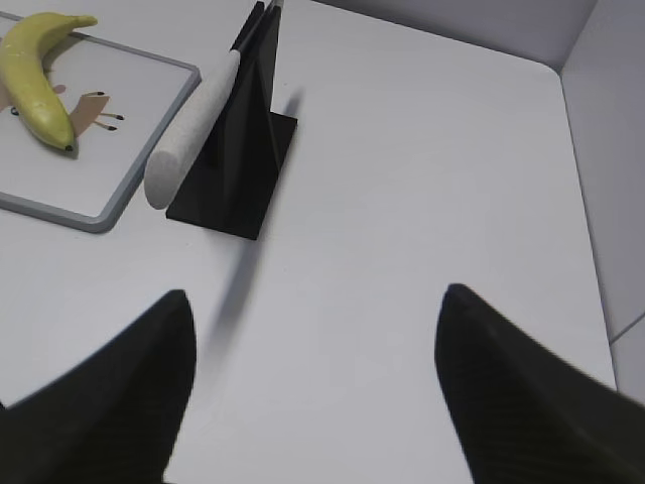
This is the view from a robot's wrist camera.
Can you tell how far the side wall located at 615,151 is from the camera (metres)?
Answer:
0.476m
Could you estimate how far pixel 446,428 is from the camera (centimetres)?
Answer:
34.5cm
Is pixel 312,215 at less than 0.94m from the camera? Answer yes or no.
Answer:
Yes
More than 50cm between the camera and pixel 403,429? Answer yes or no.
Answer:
No
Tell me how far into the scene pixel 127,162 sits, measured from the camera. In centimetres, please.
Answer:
42.9cm
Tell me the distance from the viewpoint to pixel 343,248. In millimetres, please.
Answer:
422mm
